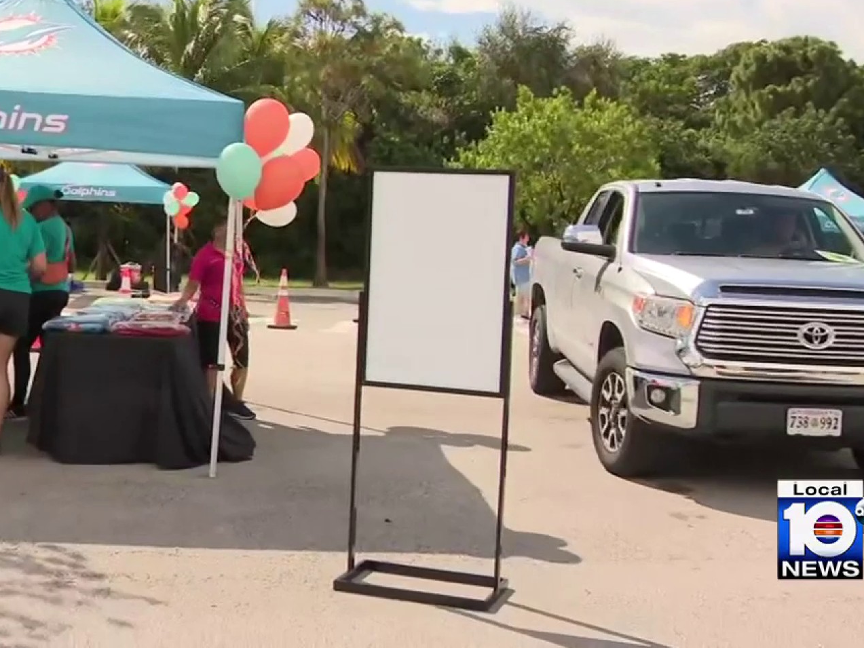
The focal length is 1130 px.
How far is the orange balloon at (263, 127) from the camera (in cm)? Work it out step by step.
Edge pixels: (263, 97), (263, 157)
Real size ≈ 38.5 cm
Apparent size = 157 - 97 = 60 px
Distance from the camera = focal length * real size / apparent size = 1130 * 38.5 / 60 = 725.1 cm
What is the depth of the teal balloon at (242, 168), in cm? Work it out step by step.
Edge pixels: (240, 142), (241, 201)
Real size ≈ 36.2 cm
Apparent size = sqrt((241 - 240)^2 + (201 - 142)^2) = 59 px
Distance from the camera = focal length * real size / apparent size = 1130 * 36.2 / 59 = 693.3 cm
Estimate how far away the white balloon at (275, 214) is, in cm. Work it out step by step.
Edge pixels: (254, 217), (296, 205)
Real size ≈ 36.1 cm
Apparent size = sqrt((296 - 254)^2 + (217 - 205)^2) = 44 px
Distance from the camera = focal length * real size / apparent size = 1130 * 36.1 / 44 = 927.1 cm
